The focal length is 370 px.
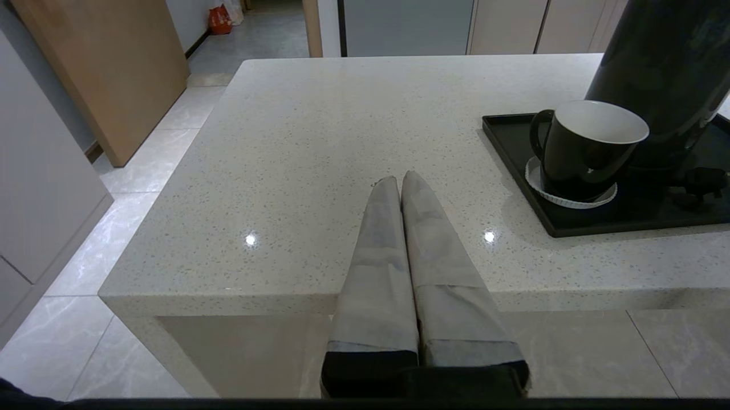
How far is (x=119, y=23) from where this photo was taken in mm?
1712

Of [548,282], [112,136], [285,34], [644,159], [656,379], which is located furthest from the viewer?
[285,34]

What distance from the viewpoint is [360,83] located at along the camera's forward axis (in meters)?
0.68

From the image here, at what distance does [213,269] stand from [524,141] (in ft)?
1.43

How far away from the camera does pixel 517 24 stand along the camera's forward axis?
67.72 inches

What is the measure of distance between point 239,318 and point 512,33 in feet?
6.08

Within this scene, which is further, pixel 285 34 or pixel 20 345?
pixel 285 34

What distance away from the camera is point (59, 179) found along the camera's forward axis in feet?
4.08

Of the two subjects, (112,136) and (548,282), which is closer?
(548,282)

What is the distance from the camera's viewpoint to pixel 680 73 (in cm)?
38.4

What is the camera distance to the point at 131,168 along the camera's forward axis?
5.543 ft

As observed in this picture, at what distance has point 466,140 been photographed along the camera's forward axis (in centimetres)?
53.8

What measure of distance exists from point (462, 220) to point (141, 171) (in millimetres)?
1692

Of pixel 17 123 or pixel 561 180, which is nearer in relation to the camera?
pixel 561 180

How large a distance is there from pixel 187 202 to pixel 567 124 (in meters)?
0.43

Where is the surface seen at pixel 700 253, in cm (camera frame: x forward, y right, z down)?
(37.8, 34.7, 4.5)

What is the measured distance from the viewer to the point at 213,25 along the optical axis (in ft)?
10.05

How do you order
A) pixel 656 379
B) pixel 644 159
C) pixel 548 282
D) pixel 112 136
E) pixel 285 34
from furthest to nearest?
pixel 285 34
pixel 112 136
pixel 656 379
pixel 644 159
pixel 548 282

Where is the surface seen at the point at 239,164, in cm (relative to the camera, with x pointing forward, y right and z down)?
(48.5, -16.5, -6.0)

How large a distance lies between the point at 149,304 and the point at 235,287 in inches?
3.37

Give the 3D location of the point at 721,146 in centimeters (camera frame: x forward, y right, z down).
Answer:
(50.4, 49.2, -8.9)

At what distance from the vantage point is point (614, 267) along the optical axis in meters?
0.37

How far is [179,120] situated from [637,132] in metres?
2.16
